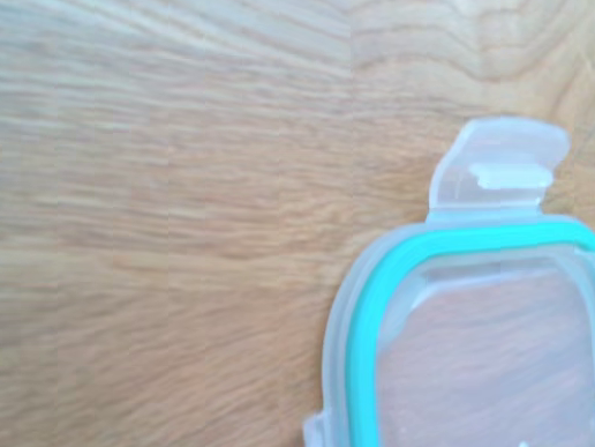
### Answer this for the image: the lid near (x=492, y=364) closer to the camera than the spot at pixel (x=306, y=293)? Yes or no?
No.

